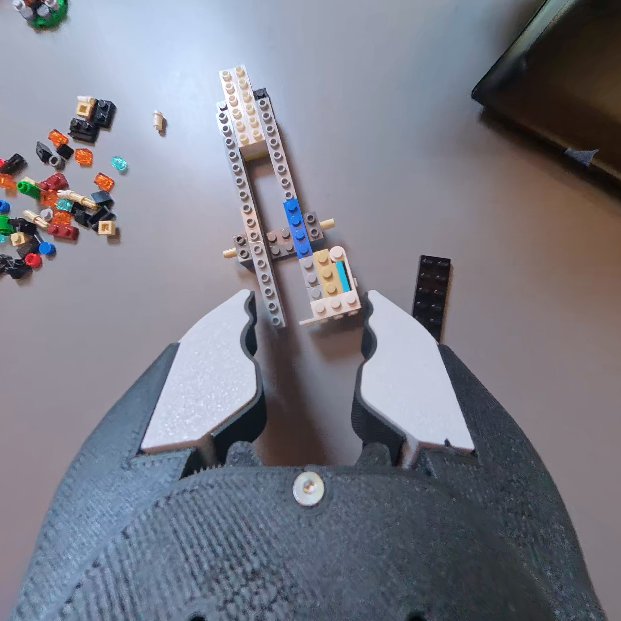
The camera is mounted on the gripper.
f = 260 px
(1) Using depth, how far is the point at [458, 212] from the black plate located at [431, 295]? Report lengths in m. Roughly is fine.
Solution: 0.05
(2) Using depth, how far is the dark tray located at [554, 84] from the point at [224, 63]? Report lengths in m. Roughly is fine.
Solution: 0.19
(3) Using depth, how far is the point at [32, 215] from the point at [482, 420]? Report lengths in m. Roughly is fine.
Solution: 0.25
(4) Using depth, how far is the point at [388, 52] from the point at [68, 463]? Report lengths in m. Roughly is fine.
Solution: 0.31
(5) Which lies at the greater depth: the black plate located at [431, 295] or the point at [224, 63]?
Solution: point at [224, 63]
(6) Quick sanity check: the point at [482, 420] more than 0.11 m out from the camera? Reply YES or NO.
Solution: NO
